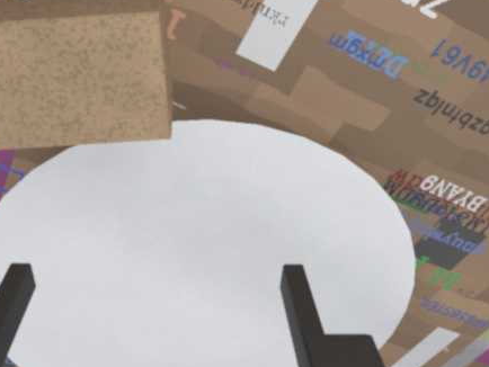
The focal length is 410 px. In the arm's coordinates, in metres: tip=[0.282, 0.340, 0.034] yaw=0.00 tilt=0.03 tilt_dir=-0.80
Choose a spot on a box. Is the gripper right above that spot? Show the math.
Box: pixel (70, 69)
Spot straight below the gripper: (165, 158)
Gap right in the picture ≈ -0.030 m
Gap up in the picture ≈ 0.054 m
Picture right, in the arm's axes = (cos(yaw), sin(yaw)) = (cos(0.00), sin(0.00)) = (1.000, 0.000)
Picture up, in the arm's axes = (-sin(yaw), cos(yaw)) = (0.000, 1.000)
Move = gap right × picture right + gap up × picture up = -0.030 × (1.000, 0.000) + 0.054 × (0.000, 1.000) = (-0.030, 0.054) m
Goal = tip + move = (0.282, 0.340) + (-0.030, 0.054) = (0.252, 0.394) m
Distance to move = √((-0.030)² + 0.054²) = 0.062 m
Lined up (within 0.02 m)? 0.062 ≥ 0.02, so no
